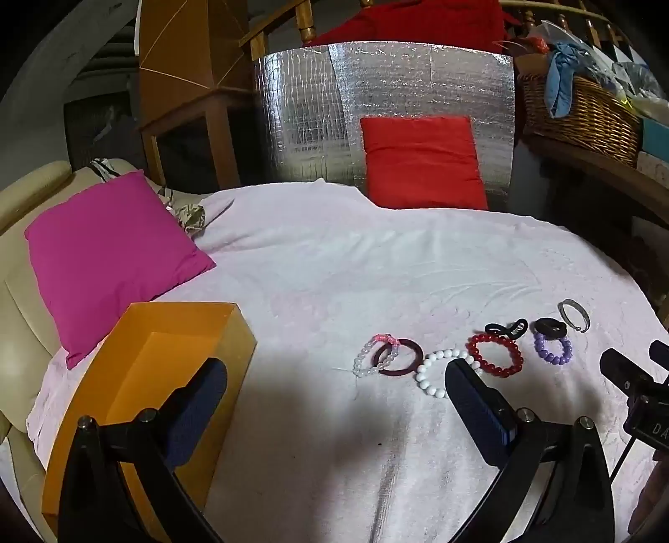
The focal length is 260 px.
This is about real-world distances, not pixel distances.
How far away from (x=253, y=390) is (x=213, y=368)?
0.170 m

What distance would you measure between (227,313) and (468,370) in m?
0.238

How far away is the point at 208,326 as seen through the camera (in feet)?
0.922

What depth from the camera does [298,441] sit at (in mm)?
196

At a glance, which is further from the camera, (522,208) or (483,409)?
(522,208)

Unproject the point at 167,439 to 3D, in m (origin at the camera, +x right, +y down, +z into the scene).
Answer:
(-0.051, 0.046, 0.056)

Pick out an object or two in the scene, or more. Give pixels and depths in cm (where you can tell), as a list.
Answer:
- white bead bracelet (439, 372)
- dark maroon ring bangle (397, 358)
- magenta cushion (113, 255)
- orange open box (167, 368): 26.2 cm

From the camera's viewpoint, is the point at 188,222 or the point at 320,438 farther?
the point at 188,222

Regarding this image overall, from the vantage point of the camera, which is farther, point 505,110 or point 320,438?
point 505,110

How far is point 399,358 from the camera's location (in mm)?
259

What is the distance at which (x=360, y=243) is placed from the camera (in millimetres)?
489

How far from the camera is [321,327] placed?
12.27 inches

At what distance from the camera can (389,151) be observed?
0.756 m

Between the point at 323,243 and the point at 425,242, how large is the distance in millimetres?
200

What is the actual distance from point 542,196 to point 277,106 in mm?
1177

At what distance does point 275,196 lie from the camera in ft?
1.986

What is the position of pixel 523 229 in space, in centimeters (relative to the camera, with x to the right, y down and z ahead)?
(45.9, -13.9, 48.7)

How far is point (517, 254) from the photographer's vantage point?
15.58 inches
